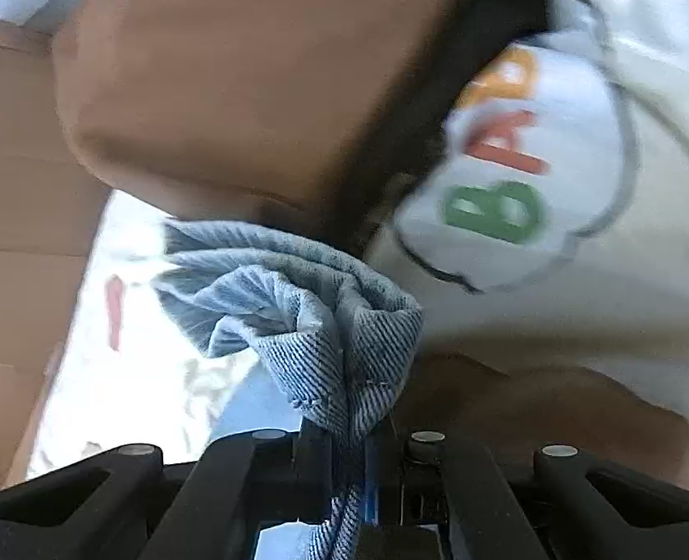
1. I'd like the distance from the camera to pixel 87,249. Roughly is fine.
Approximately 0.68 m.
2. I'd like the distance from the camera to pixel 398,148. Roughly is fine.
Approximately 0.29 m.
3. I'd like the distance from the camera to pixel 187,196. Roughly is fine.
Approximately 0.35 m.
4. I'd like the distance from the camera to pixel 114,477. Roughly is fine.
Approximately 0.08 m.
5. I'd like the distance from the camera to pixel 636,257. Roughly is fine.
Approximately 0.23 m.
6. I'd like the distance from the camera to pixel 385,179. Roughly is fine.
Approximately 0.30 m.
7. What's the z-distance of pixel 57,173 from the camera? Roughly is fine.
Approximately 0.60 m.
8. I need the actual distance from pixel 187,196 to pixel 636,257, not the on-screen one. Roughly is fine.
Approximately 0.25 m.
